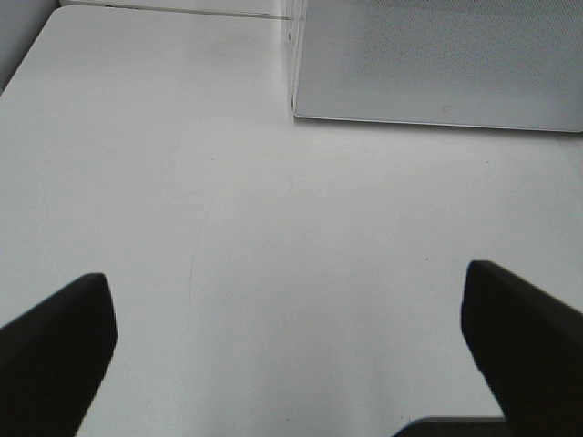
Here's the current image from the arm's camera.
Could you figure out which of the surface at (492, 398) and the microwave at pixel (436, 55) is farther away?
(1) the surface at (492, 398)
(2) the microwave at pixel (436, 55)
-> (2)
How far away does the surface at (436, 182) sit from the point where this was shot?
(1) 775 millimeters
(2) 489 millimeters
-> (2)
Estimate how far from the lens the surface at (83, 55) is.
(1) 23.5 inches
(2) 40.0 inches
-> (1)
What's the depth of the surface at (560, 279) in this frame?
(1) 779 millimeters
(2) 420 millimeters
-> (2)
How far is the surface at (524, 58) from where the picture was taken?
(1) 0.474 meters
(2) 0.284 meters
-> (1)
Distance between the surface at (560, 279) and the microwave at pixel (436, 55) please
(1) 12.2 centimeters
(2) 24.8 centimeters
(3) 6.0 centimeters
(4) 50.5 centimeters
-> (2)
